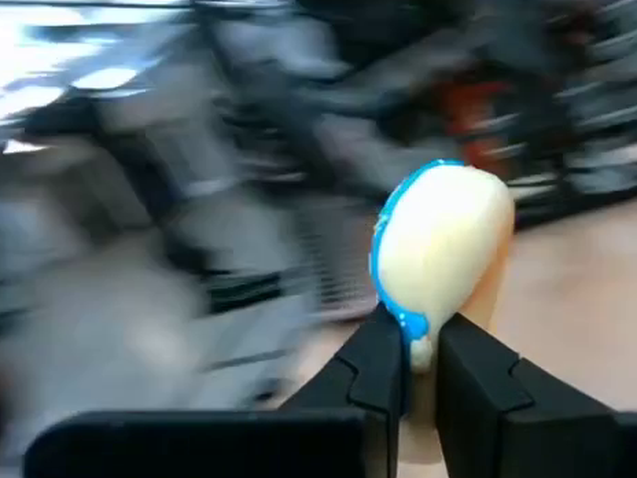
How far into the scene is the spot at pixel (x=354, y=268), counting from the camera? A rough figure will do.
Answer: 0.54 m
How long would a straight line from the spot at pixel (x=295, y=405) to the spot at pixel (x=294, y=370) be? A rough figure will do.
Answer: 0.48 m
Of the spot at pixel (x=599, y=221) and the spot at pixel (x=295, y=405), which lies nearer to the camera?
Answer: the spot at pixel (x=295, y=405)
If I'm looking through this camera, how far away is the spot at pixel (x=294, y=370)? A rough figure will do.
Answer: 0.53 m
What distance is the spot at pixel (x=397, y=389) from the camera at? A rough figure will do.
Answer: 0.07 m
I need to know: is the spot at pixel (x=593, y=192) over 0.7 m from the camera? Reply YES or NO.
Answer: NO
What's the depth of the spot at pixel (x=343, y=267) in this frame? A rough figure will do.
Answer: 0.54 m
Find the distance between the spot at pixel (x=593, y=192) and the spot at pixel (x=354, y=268). A rough figure will do.
Answer: 0.31 m
